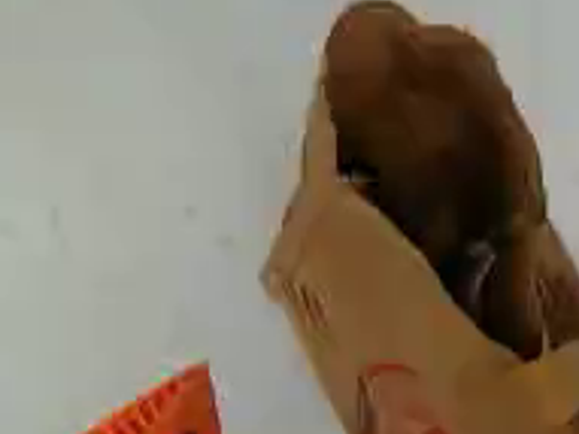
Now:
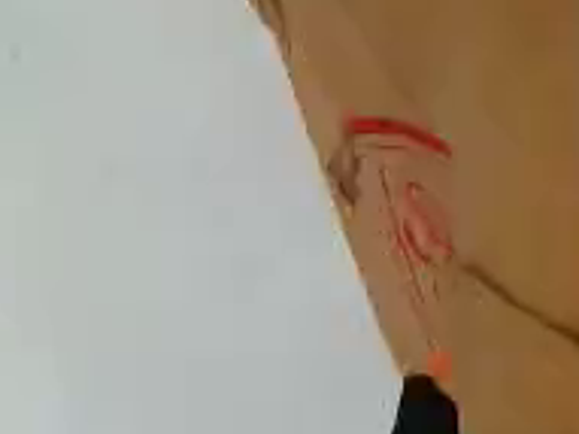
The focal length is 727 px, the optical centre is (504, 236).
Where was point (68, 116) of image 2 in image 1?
out of view
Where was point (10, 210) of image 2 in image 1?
out of view
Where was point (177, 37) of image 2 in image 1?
out of view
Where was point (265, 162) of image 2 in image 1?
out of view
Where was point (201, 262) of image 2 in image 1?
out of view
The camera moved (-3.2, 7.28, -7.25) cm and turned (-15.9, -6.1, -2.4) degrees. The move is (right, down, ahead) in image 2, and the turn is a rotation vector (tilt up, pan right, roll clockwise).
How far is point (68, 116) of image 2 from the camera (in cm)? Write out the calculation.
Same point in image 1: out of view, so can't triangulate
Estimated depth ≈ 66.6 cm
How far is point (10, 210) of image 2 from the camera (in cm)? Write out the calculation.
Same point in image 1: out of view, so can't triangulate
Estimated depth ≈ 70.1 cm
